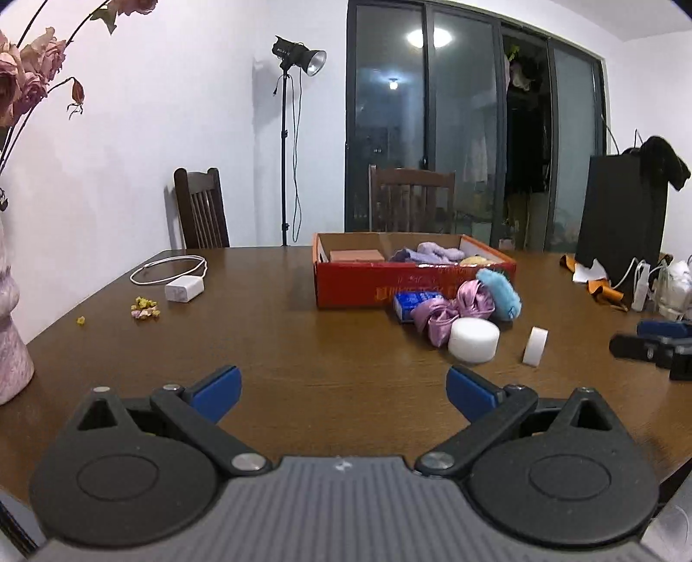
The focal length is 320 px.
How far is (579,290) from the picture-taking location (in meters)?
0.552

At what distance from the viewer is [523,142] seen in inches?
80.84

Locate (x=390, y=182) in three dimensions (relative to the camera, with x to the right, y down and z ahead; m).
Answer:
(0.203, -0.485, 1.377)

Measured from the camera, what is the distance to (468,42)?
1733 millimetres

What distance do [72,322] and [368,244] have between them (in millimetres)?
593

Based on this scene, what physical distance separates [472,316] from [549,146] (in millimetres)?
2484

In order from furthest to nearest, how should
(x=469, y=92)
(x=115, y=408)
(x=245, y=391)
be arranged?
1. (x=469, y=92)
2. (x=245, y=391)
3. (x=115, y=408)

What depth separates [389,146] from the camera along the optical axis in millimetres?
2038

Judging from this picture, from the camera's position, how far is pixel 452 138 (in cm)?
202.0

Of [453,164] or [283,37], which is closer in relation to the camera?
[283,37]

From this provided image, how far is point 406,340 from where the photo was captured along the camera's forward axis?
38.9 centimetres

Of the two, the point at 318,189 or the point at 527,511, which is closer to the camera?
the point at 527,511

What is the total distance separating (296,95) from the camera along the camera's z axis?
1.772 m

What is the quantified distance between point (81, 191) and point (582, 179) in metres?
3.087

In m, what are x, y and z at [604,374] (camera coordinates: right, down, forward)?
(0.313, 0.099, 0.290)

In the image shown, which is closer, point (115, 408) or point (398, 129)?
point (115, 408)

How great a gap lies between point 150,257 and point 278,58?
1661mm

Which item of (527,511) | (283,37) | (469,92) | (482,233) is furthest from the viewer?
(482,233)

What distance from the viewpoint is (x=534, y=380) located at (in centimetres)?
29.8

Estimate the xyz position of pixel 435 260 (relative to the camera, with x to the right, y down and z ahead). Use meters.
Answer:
(0.167, -0.058, 0.583)

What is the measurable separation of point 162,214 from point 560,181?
105.45 inches

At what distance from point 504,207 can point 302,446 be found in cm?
249.7

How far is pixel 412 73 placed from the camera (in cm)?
184.9
